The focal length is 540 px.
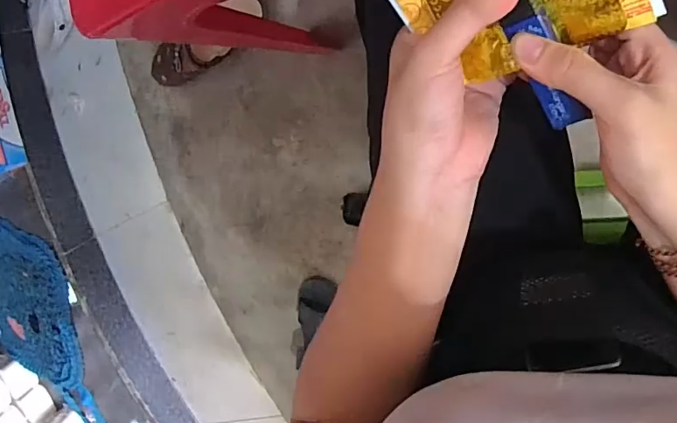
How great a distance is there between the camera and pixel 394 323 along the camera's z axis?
1.030 feet

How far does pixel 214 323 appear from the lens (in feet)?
3.726

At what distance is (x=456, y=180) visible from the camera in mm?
278

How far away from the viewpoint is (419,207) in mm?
281

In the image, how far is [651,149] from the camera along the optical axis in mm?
215

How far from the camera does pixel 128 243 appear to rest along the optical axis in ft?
3.788

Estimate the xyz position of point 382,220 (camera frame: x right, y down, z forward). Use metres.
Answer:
(0.024, 0.005, 0.291)

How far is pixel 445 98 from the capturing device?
0.252 metres

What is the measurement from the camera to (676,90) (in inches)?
8.50

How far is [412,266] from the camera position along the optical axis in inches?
11.74
